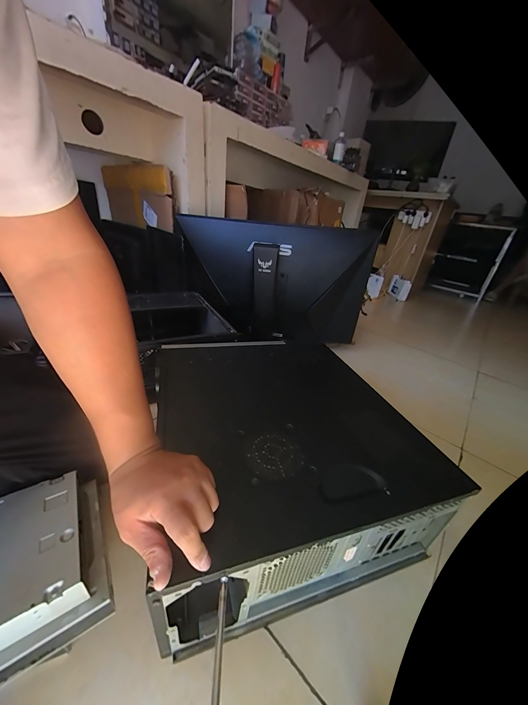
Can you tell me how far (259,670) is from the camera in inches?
11.55

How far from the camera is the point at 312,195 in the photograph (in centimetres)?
114.2

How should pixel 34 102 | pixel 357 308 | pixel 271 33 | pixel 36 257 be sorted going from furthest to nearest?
pixel 271 33 → pixel 357 308 → pixel 36 257 → pixel 34 102

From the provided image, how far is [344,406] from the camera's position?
491 mm

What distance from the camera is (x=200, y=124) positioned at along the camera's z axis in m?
0.791

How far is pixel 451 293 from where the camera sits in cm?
198.7

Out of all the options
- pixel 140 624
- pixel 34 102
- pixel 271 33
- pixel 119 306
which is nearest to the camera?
pixel 34 102

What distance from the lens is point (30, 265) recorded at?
0.711 feet

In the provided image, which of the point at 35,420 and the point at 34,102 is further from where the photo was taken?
the point at 35,420

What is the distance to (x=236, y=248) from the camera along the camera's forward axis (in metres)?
0.829

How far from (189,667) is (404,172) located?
6.508 feet

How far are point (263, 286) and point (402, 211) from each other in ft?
4.684

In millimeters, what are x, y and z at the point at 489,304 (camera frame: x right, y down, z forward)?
(1735, -371, 1946)

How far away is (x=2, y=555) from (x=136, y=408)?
0.678ft

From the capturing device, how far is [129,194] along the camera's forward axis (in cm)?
99.9

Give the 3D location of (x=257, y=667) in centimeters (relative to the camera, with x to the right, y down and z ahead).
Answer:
(-0.8, 36.7, 29.5)

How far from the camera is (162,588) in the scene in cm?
21.1

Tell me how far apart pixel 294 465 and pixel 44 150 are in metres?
0.391

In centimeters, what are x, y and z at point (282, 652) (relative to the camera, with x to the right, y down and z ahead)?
(2.3, 36.4, 30.7)

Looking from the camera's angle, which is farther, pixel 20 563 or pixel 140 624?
pixel 140 624

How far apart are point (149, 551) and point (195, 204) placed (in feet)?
3.250

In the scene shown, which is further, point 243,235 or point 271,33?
point 271,33

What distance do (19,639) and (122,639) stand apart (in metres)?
0.114
